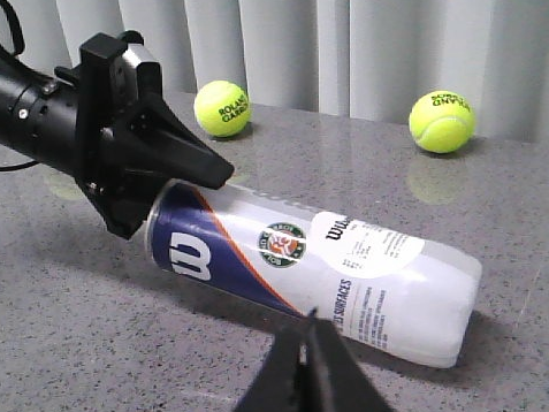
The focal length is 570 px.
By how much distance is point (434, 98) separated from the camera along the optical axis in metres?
0.605

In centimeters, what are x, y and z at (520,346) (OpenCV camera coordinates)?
(15.8, 9.0, 36.0)

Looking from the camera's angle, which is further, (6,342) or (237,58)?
(237,58)

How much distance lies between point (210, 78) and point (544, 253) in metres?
0.569

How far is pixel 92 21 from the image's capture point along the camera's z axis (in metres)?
0.901

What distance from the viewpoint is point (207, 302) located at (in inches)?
16.71

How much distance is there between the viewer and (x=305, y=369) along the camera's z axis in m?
0.094

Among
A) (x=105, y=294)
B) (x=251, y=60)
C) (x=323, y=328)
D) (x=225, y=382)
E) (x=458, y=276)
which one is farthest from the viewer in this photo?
(x=251, y=60)

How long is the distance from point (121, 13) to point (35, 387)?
676 millimetres

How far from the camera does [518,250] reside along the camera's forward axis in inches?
17.87

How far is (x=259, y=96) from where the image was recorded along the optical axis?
82.1 cm

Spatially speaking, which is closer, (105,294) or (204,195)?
(204,195)

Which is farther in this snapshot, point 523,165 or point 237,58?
point 237,58

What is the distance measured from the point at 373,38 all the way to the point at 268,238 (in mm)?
414

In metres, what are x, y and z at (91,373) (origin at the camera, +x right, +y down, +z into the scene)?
(-0.118, 0.108, 0.372)

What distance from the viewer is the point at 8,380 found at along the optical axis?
1.224ft

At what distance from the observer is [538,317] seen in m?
0.383

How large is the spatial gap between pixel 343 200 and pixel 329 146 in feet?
0.446

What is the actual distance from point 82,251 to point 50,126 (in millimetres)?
162

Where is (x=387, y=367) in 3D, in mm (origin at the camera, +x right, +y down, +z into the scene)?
(71, 101, 353)

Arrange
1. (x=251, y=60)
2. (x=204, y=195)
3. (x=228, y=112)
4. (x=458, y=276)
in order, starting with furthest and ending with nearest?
(x=251, y=60), (x=228, y=112), (x=204, y=195), (x=458, y=276)

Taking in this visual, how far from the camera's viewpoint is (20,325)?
422 mm

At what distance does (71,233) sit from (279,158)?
0.239 metres
